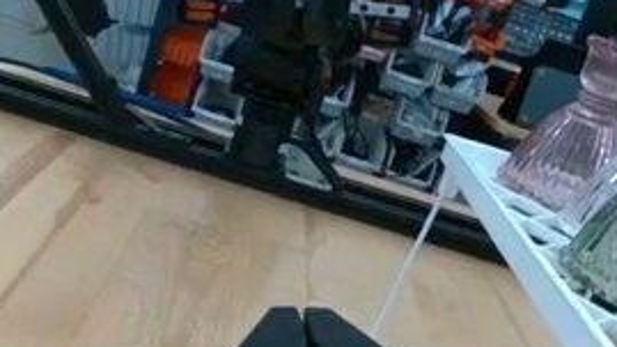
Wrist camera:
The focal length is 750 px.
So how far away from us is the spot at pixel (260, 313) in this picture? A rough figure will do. about 51cm
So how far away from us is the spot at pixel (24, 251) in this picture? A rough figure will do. about 48cm
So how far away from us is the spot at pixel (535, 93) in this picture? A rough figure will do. about 231cm
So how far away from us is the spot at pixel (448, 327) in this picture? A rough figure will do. about 59cm
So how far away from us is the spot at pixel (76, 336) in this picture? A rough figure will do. about 41cm
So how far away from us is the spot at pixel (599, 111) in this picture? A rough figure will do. about 43cm
